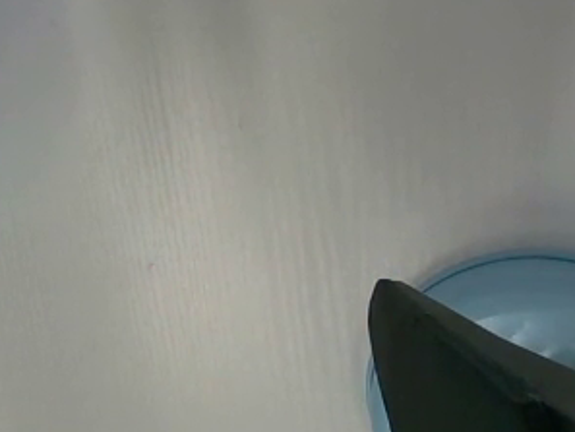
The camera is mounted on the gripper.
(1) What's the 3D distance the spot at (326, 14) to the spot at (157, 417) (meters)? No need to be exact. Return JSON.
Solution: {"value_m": 0.17}
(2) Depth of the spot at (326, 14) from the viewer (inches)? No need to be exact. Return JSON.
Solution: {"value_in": 10}
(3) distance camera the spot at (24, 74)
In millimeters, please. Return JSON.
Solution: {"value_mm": 274}
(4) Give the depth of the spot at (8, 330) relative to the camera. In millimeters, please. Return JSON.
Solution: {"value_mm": 310}
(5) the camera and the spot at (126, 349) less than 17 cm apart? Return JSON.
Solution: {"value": false}
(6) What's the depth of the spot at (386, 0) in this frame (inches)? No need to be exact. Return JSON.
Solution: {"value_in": 10}
